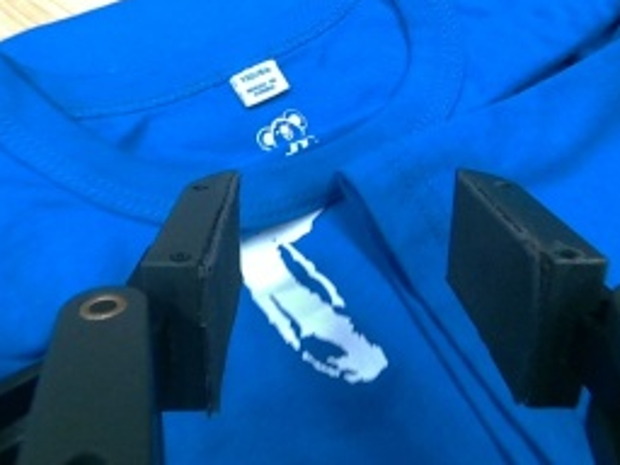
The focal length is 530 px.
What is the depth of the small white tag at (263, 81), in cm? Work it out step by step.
Actual span ≈ 1.4 cm
Endpoints: (239, 94), (280, 73)
Apparent span = √((280 - 239)² + (94 - 73)²) = 46 px
Distance from the camera = focal length · actual span / apparent span = 530 · 1.4 / 46 = 16.1 cm
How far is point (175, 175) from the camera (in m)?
0.14
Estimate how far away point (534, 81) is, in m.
0.16
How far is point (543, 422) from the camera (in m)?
0.12
